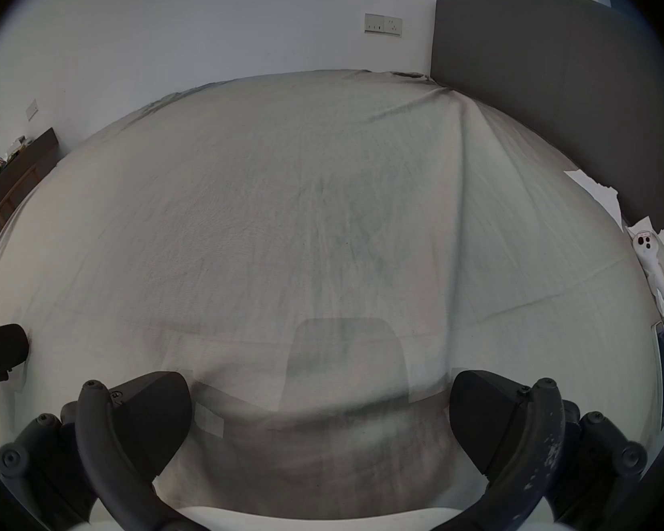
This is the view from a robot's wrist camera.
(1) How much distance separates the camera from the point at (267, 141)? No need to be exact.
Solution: 22 cm
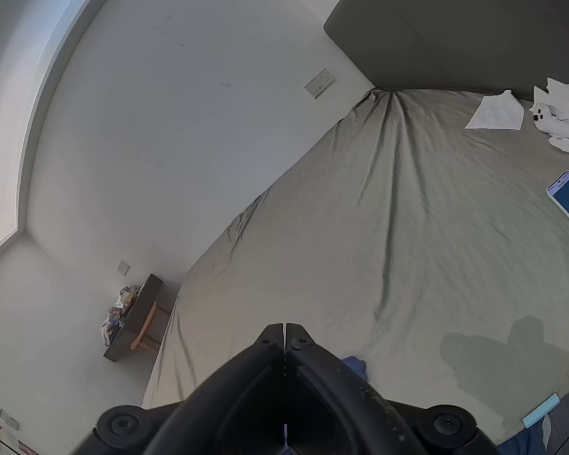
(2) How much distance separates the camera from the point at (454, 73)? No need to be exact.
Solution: 49 cm
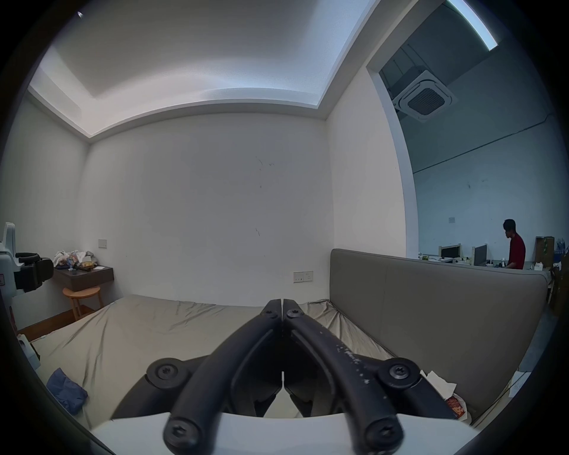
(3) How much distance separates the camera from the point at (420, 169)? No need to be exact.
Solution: 398 cm
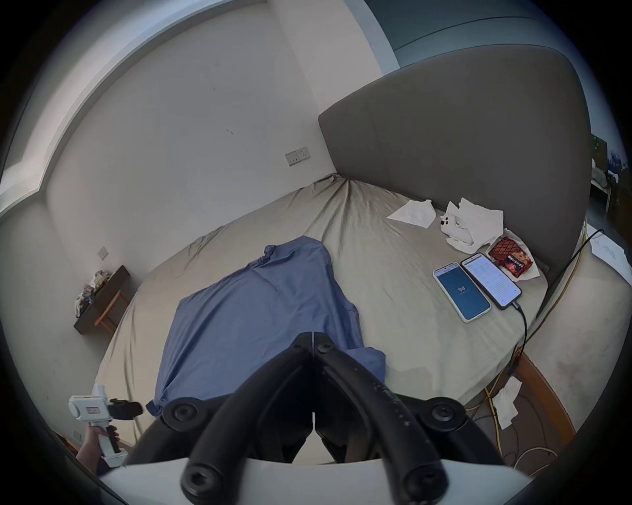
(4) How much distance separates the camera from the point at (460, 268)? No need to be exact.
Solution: 35 cm
